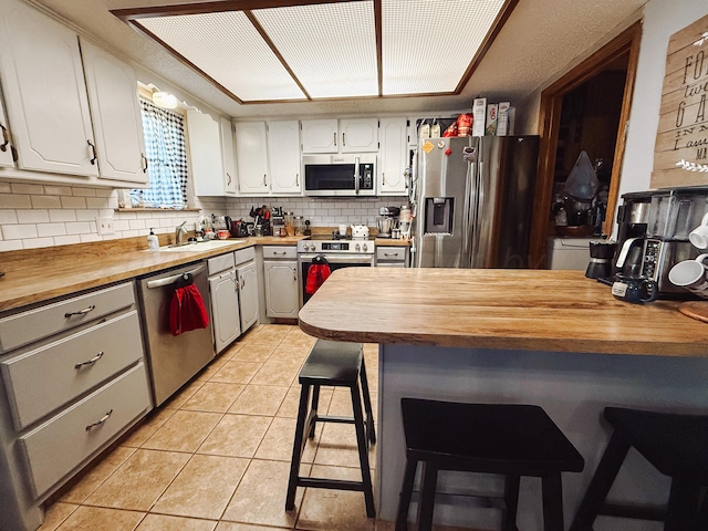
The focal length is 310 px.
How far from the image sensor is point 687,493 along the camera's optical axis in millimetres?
757

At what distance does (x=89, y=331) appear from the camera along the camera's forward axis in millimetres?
1400

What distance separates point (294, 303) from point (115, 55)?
2.33 m

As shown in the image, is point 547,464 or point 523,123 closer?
point 547,464

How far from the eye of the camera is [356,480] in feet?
4.65

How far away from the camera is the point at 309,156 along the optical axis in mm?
3242

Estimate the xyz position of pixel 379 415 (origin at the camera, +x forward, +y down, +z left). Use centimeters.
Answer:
(109, 53, -9)

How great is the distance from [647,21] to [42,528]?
3.55 m

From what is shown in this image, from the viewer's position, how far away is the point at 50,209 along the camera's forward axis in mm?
1821

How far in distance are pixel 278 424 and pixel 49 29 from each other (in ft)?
7.86

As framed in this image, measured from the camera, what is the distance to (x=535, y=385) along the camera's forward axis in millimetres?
1005

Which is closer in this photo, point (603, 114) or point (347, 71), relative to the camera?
point (347, 71)

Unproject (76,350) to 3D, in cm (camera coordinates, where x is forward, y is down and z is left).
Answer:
(135, 37, 122)

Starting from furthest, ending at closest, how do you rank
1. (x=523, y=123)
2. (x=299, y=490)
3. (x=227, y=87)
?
(x=523, y=123)
(x=227, y=87)
(x=299, y=490)

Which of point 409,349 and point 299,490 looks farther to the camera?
point 299,490

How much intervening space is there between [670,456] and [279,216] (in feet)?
11.2

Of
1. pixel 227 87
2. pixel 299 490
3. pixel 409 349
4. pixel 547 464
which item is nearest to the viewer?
pixel 547 464

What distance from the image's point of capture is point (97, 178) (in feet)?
6.00

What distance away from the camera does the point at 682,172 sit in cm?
135

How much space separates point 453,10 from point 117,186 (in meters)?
2.23

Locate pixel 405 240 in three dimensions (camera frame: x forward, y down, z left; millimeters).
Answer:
(3107, -253, -523)

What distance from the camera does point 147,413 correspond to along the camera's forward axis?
1804 millimetres

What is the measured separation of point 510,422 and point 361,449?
0.58 metres
